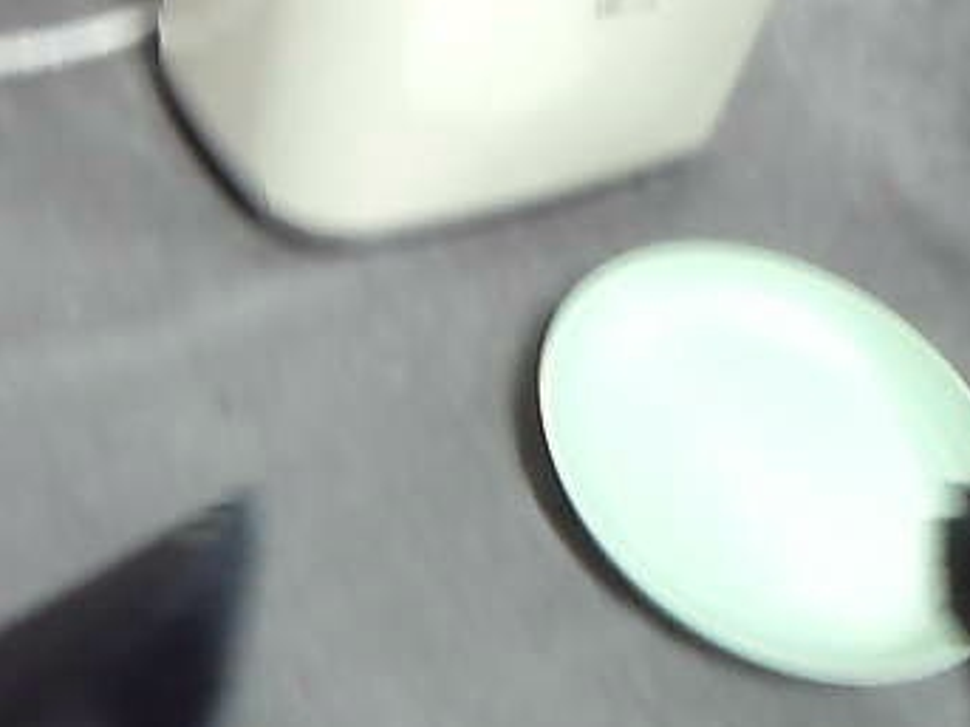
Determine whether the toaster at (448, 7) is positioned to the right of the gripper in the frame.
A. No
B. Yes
A
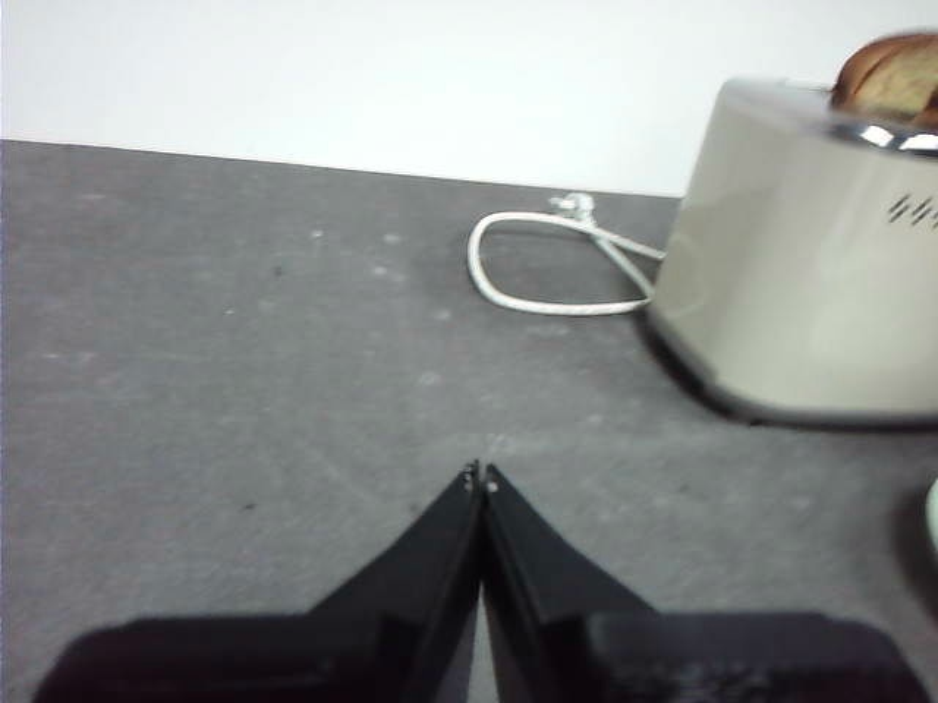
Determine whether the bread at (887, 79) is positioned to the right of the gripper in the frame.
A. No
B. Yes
B
